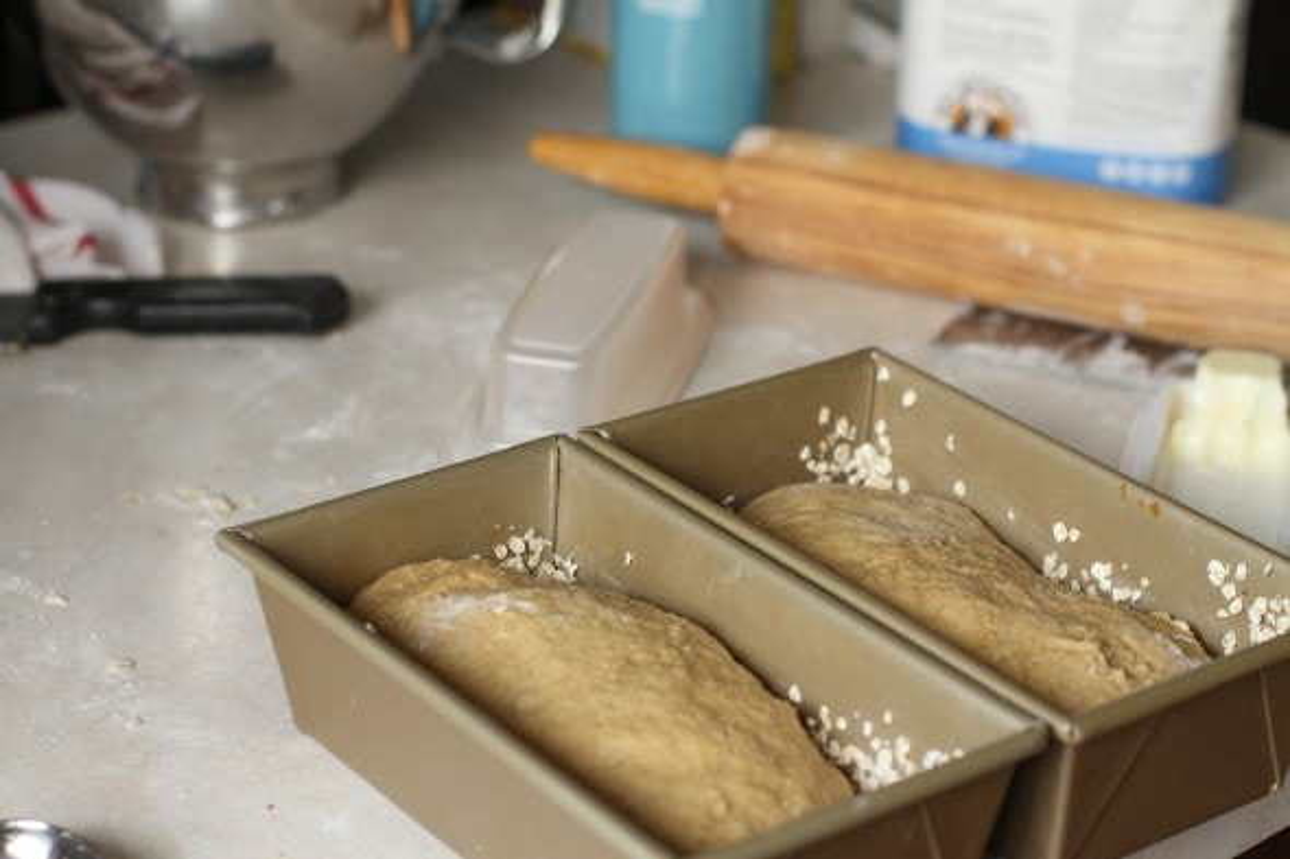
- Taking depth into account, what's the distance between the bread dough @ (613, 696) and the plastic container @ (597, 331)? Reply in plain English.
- About 27.2 centimeters, straight-line.
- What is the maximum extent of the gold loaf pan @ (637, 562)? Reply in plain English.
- I'd guess 23.9 centimeters.
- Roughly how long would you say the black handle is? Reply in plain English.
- Somewhere around 11.7 centimeters.
